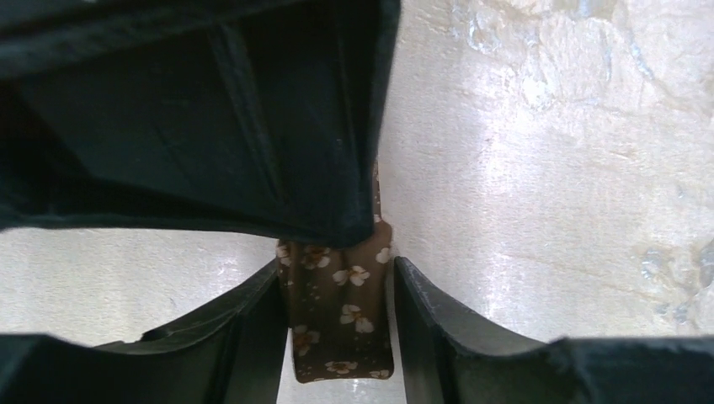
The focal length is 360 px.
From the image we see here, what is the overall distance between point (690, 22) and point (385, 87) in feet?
0.529

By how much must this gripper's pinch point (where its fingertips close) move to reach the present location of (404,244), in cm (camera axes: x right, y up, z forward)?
(2.5, 0.7, 0.5)

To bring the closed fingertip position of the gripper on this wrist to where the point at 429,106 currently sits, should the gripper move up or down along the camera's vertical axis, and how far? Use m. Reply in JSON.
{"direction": "up", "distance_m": 0.064}

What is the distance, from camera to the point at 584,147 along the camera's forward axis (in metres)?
0.149

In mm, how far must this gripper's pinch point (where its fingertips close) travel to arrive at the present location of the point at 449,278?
45

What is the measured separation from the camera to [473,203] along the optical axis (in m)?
0.152

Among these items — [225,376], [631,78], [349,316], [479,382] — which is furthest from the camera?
[631,78]

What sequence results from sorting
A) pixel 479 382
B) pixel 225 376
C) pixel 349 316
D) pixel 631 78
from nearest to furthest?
pixel 479 382 < pixel 225 376 < pixel 349 316 < pixel 631 78

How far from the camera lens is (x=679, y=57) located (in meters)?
0.146

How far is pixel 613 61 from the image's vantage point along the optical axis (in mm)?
147

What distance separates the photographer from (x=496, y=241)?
0.152 metres

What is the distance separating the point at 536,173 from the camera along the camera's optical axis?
15.0 centimetres

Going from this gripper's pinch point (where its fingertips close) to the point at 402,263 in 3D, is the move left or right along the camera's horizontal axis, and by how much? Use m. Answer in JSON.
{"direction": "right", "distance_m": 0.022}

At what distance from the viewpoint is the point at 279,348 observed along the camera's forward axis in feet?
0.414

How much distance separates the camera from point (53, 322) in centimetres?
15.9

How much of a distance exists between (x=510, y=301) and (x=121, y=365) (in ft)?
0.478

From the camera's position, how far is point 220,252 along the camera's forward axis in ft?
0.508

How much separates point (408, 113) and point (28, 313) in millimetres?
187

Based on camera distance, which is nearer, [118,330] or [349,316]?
[349,316]

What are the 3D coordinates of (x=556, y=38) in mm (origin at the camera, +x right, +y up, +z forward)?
(79, 67, 146)

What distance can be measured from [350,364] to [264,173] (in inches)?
2.99

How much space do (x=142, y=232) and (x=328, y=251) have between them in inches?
3.67

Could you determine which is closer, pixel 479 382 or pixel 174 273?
pixel 479 382

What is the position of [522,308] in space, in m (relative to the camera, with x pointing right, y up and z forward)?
(0.068, -0.045, 0.154)

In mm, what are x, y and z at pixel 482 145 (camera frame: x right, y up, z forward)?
(50, 24, 150)

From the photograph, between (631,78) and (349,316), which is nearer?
(349,316)
